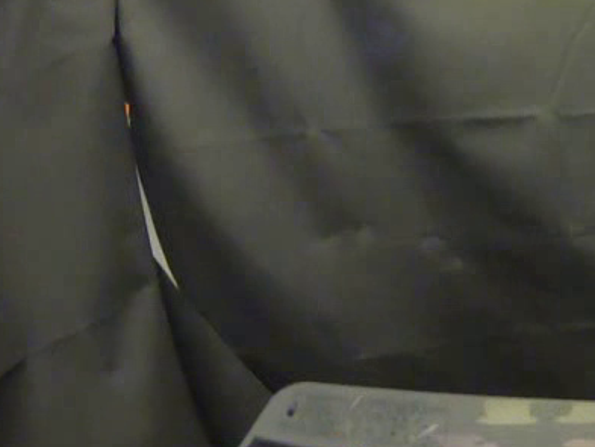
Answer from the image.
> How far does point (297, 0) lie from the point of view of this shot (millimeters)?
612 mm
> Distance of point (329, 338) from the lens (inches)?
29.0 in
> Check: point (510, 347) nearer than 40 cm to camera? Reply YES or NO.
NO
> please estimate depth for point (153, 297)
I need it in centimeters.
70.2 cm
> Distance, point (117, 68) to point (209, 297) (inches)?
16.0 in
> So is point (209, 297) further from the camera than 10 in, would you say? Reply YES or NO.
YES
